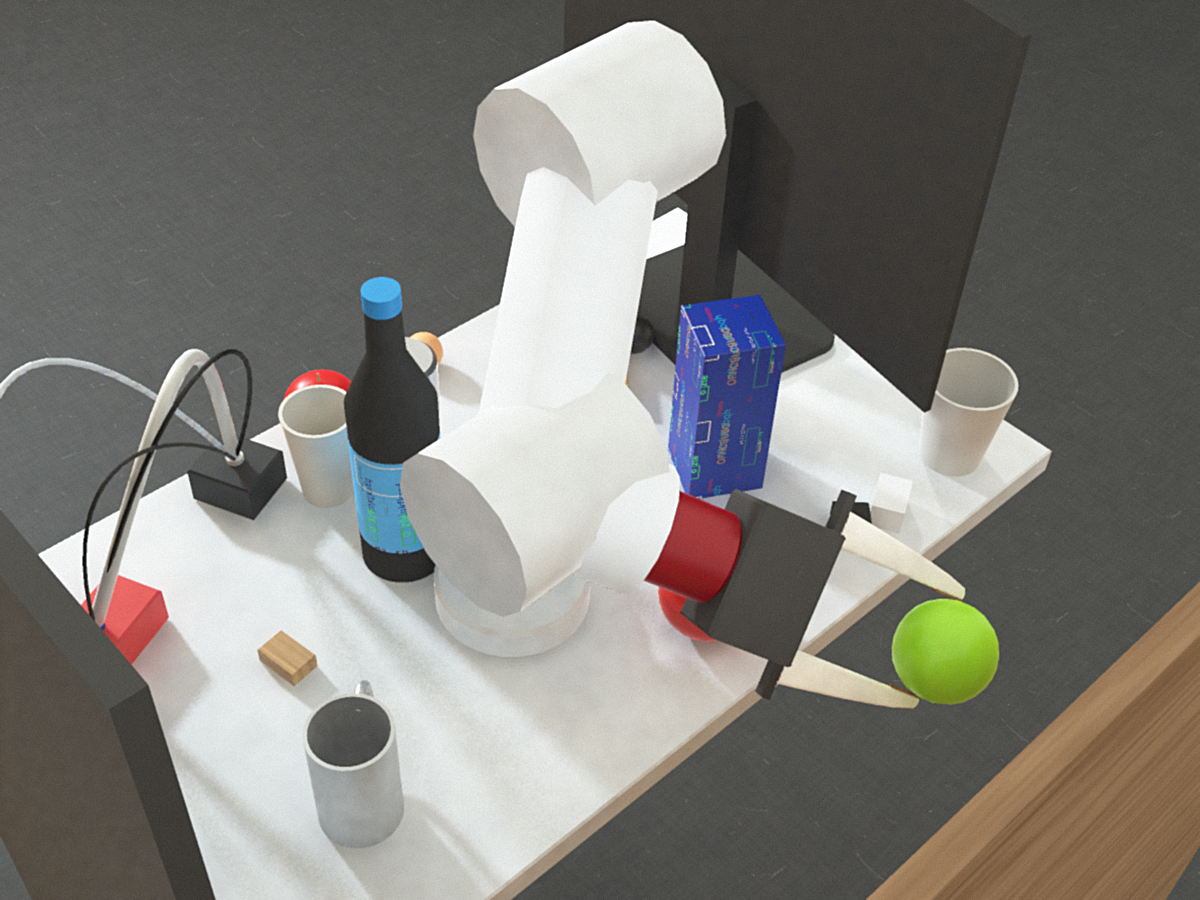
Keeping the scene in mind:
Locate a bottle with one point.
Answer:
(388,435)

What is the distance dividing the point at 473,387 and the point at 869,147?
467 millimetres

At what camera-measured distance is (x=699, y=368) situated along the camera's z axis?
127.2 cm

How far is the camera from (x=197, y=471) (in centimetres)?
133.1

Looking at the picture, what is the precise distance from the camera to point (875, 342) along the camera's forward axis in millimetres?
1342

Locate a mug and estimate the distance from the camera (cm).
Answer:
[360, 790], 106.2 cm

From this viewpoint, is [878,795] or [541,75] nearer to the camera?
[541,75]

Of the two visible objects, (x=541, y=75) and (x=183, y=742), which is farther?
(x=183, y=742)

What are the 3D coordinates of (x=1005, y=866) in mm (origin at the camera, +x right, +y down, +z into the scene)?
(213, 218, 773)

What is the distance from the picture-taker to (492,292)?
2.683m

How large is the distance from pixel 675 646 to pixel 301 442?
370 mm

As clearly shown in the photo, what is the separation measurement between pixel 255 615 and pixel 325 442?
16.1cm

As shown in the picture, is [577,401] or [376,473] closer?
[577,401]

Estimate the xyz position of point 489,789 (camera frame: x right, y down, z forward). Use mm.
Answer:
(-87, 267, 1157)

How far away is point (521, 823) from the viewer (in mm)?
1137

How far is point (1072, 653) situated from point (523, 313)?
1564 mm

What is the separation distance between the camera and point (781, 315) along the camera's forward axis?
1.559 m

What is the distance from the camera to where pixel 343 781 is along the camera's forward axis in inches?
41.36

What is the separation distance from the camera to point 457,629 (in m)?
1.243
